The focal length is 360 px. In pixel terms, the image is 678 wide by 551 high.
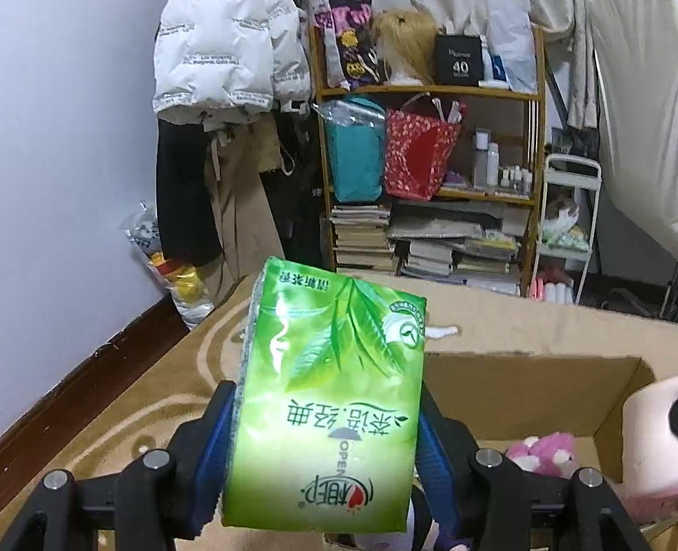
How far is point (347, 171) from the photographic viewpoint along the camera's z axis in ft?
3.502

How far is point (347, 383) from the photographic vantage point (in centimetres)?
9.0

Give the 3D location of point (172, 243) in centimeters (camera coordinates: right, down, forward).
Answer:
(-51.7, -10.6, 104.0)

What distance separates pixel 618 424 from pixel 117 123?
137.3 centimetres

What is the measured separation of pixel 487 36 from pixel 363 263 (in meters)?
0.870

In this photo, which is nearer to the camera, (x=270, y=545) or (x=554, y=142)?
(x=270, y=545)

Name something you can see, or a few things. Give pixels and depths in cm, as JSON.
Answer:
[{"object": "pink plush", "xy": [543, 450], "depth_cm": 22.7}, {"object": "tissue pack", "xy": [327, 412], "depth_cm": 8.6}, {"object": "rug", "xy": [140, 412], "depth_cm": 35.6}, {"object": "box", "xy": [531, 388], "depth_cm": 24.6}]

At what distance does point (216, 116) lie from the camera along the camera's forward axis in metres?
0.885

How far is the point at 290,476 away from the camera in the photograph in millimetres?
78

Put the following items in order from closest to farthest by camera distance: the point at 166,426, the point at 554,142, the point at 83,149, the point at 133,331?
the point at 166,426 < the point at 83,149 < the point at 554,142 < the point at 133,331

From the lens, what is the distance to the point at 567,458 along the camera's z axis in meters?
0.205

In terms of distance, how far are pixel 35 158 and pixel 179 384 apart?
87.5 cm

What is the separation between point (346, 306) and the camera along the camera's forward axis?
0.322 ft

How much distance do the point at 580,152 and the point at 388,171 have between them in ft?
1.979

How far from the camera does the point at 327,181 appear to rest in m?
1.129

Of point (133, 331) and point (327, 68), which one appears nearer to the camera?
point (327, 68)

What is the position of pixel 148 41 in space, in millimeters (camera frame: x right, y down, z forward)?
(-671, -864, 968)

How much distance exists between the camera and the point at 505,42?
32.07 inches
